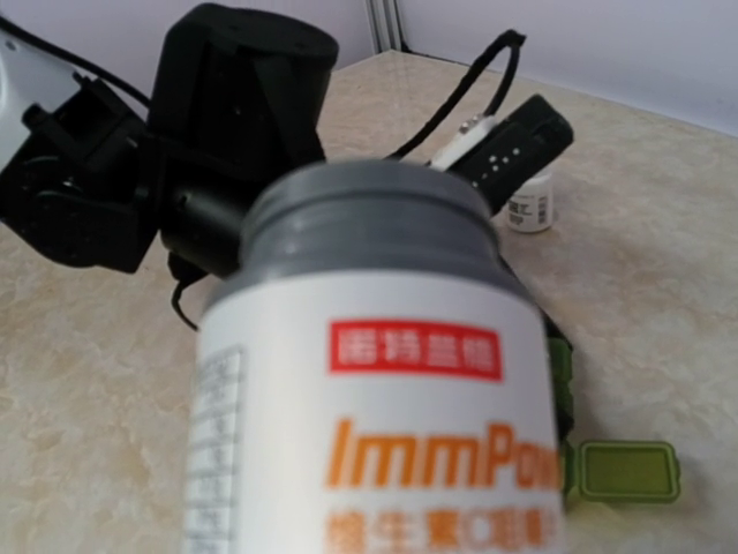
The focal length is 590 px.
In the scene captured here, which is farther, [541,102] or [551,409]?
[541,102]

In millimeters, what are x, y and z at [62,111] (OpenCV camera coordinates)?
(-135, -74, 241)

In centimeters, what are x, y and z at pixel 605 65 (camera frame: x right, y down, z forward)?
(25.6, -22.3, 57.4)

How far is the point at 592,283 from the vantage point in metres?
0.344

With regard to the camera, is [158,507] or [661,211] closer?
[158,507]

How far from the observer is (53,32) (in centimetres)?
59.2

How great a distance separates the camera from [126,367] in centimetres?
36.2

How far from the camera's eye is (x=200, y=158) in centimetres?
24.0

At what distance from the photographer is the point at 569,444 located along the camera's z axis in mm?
238

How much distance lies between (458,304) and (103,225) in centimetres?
21.9

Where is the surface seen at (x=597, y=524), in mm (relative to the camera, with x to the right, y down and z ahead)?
(98, 103, 226)

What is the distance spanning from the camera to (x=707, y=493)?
0.735 feet

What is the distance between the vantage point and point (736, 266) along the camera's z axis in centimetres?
33.0

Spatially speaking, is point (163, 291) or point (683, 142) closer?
point (163, 291)

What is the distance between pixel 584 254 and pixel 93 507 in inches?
12.78

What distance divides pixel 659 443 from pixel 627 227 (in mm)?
194

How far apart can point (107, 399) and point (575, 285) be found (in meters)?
0.294

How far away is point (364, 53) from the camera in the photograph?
860 millimetres

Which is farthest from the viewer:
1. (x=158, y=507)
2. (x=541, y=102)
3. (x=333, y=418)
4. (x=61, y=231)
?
(x=158, y=507)

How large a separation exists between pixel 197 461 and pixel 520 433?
0.123ft

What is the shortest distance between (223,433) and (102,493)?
0.886 feet

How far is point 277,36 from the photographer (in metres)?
0.225

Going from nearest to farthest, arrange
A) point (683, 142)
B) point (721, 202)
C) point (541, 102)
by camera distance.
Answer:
point (541, 102) < point (721, 202) < point (683, 142)
